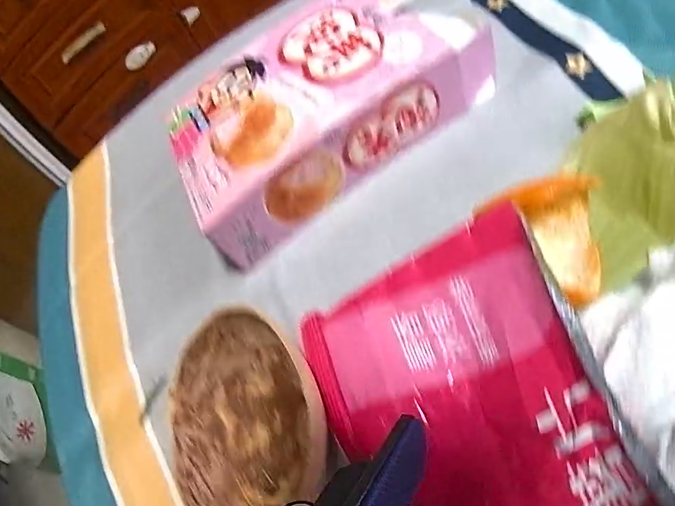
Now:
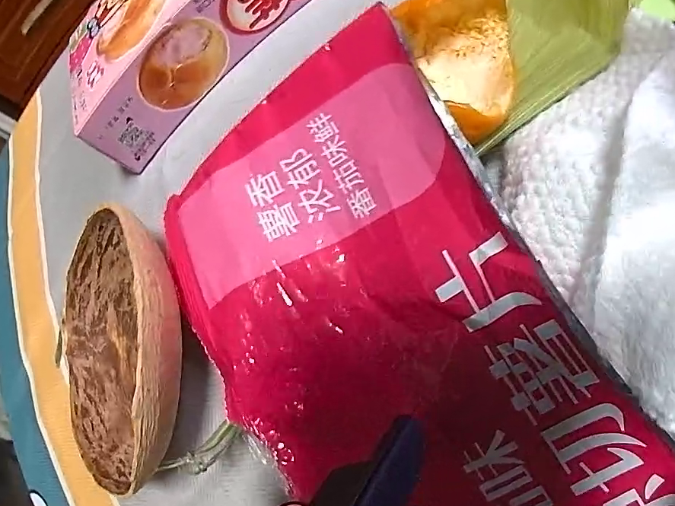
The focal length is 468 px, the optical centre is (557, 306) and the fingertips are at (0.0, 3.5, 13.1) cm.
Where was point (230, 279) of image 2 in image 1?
[373, 392]
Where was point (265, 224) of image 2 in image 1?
[408, 355]
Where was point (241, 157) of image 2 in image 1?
[389, 300]
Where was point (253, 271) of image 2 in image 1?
[395, 389]
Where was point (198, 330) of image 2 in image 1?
[337, 426]
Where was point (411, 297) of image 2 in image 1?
[518, 425]
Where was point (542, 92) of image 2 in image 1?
[615, 270]
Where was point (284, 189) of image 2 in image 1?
[425, 330]
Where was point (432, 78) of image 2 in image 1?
[548, 263]
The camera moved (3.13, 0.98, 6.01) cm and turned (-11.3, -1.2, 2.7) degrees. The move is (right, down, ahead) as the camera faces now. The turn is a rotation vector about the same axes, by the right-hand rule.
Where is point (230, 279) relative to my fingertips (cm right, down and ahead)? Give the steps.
In image 1: (373, 392)
Lens distortion: too large to triangulate
Depth ≈ 11.2 cm
Right of the camera ≈ -9.5 cm
Down from the camera ≈ -0.8 cm
Offset = (right, down, depth) − fingertips = (-9.5, -0.8, 11.2) − (0.0, 3.5, 13.1) = (-9.5, -4.3, -1.9) cm
Would the fingertips close on that exact spot? no
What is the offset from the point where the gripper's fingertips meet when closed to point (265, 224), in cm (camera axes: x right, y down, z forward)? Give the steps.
In image 1: (408, 355)
Lens distortion: too large to triangulate
Depth ≈ 11.2 cm
Right of the camera ≈ -8.2 cm
Down from the camera ≈ -2.3 cm
Offset = (right, down, depth) − fingertips = (-8.2, -2.3, 11.2) − (0.0, 3.5, 13.1) = (-8.2, -5.8, -1.9) cm
Would the fingertips close on that exact spot? no
